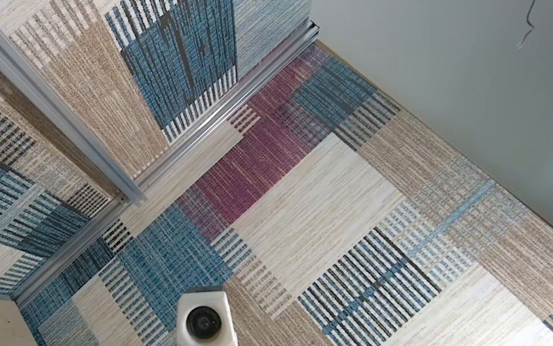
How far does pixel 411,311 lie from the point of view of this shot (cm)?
~80.2 cm
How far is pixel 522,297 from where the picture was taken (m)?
~0.818 m
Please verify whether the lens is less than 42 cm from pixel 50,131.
No
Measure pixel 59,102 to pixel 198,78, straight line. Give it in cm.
~35.3 cm
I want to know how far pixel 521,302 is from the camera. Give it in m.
~0.815 m
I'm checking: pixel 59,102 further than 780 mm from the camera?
No
